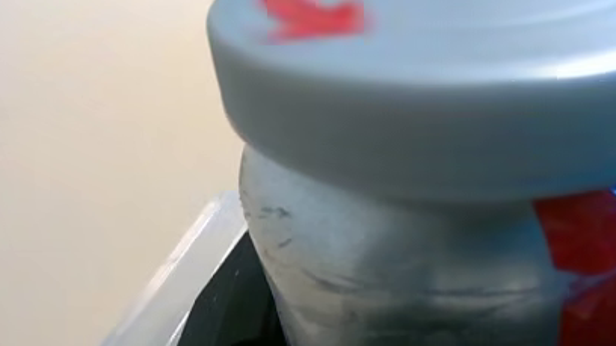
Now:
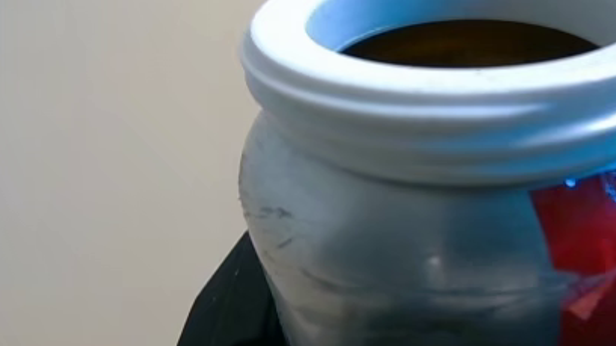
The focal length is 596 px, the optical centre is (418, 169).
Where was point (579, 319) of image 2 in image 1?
on the gripper
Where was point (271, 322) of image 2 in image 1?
on the gripper
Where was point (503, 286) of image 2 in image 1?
moved
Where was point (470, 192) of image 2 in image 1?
moved
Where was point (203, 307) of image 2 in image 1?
on the gripper
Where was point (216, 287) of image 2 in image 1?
on the gripper
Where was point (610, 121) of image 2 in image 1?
moved
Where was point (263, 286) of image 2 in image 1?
on the gripper
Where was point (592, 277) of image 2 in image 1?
on the gripper
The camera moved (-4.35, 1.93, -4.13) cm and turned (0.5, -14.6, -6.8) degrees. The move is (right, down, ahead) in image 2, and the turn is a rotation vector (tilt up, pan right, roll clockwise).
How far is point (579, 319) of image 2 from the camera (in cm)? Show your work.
In image 1: it moves with the camera, so can't triangulate
Depth ≈ 6.5 cm
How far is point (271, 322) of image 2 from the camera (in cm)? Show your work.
In image 1: it moves with the camera, so can't triangulate
Depth ≈ 8.2 cm
